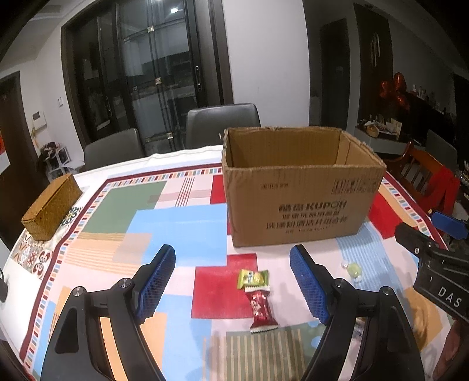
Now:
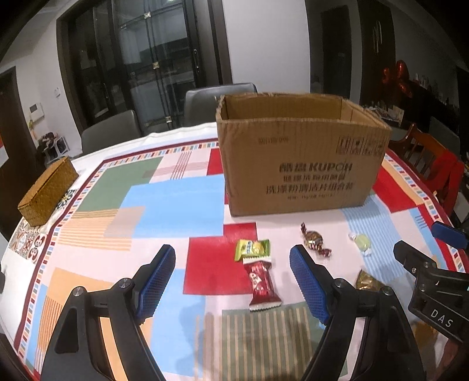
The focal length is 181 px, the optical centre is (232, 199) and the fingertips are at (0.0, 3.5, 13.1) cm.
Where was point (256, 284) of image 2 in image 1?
[256, 310]
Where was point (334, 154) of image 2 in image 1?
[329, 194]
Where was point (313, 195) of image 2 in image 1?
[309, 229]
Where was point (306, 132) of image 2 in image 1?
[304, 178]
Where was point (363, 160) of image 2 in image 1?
[357, 197]
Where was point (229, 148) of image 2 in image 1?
[234, 192]
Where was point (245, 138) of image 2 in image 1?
[249, 184]
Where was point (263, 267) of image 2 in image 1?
[263, 295]
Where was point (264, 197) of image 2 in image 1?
[264, 231]
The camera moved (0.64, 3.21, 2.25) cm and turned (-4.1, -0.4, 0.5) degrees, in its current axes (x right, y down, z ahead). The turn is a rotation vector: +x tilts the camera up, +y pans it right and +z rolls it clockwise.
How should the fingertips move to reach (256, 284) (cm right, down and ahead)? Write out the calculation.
Match in image 1: (256, 310)
Lens distortion: too large to triangulate
Estimated depth ≈ 17.8 cm
Right of the camera ≈ 2.6 cm
Down from the camera ≈ 9.1 cm
Offset = (right, down, depth) − fingertips = (2.6, 9.1, 17.8) − (0.0, 3.5, 13.1) = (2.6, 5.6, 4.7) cm
Between the fingers? no
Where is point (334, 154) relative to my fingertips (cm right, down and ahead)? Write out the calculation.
Match in image 1: (329, 194)
Lens distortion: too large to triangulate
Estimated depth ≈ 18.7 cm
Right of the camera ≈ 12.2 cm
Down from the camera ≈ -5.4 cm
Offset = (right, down, depth) − fingertips = (12.2, -5.4, 18.7) − (0.0, 3.5, 13.1) = (12.2, -8.9, 5.6) cm
Between the fingers? no
